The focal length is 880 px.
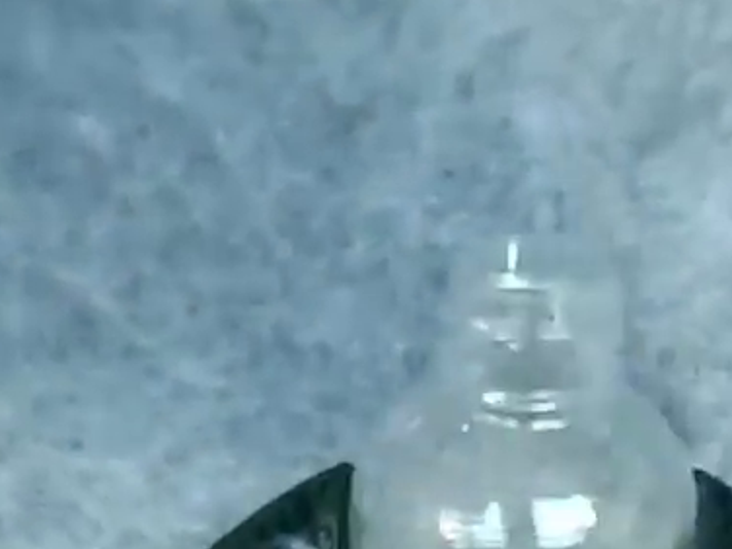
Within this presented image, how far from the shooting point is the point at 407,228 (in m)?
0.11

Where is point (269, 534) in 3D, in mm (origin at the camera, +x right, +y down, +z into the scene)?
(-12, 32, 107)

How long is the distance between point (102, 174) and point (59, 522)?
0.06 meters

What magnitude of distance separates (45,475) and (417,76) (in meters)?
0.08

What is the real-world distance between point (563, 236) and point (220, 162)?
0.143ft

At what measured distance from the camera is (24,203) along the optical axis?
0.389 feet

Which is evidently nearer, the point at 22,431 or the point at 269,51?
the point at 269,51

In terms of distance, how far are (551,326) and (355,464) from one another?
3.5 cm

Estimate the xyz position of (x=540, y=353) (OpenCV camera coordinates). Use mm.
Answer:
(22, 10, 111)

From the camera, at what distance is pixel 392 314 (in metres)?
0.12

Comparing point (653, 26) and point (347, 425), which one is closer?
point (653, 26)

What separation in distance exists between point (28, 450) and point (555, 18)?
0.10 meters

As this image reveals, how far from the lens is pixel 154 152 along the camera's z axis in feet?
0.37

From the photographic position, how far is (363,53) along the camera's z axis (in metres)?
0.10

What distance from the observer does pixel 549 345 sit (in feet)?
0.36

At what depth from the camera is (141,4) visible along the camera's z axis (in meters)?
0.11

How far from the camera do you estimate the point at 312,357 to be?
12.2cm

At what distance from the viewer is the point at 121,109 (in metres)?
0.11

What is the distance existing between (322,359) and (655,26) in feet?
0.20

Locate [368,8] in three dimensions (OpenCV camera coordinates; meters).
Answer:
(0.000, -0.030, 0.102)
